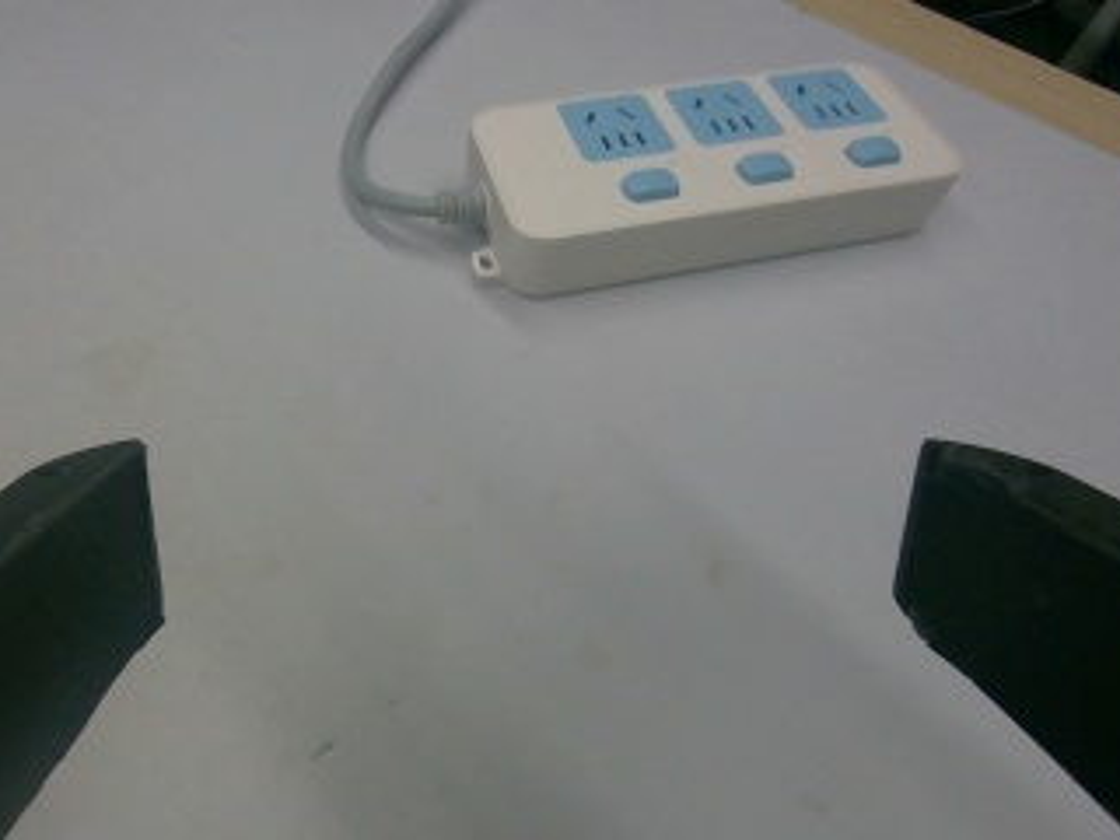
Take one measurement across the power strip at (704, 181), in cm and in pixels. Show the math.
Physical size ≈ 22.2 cm
Edge pixels: (350, 124), (927, 218)
Size in pixels = √((927 - 350)² + (218 - 124)²) = 585 px
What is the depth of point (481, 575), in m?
0.205
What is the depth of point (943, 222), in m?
0.290
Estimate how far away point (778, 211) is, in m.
0.254
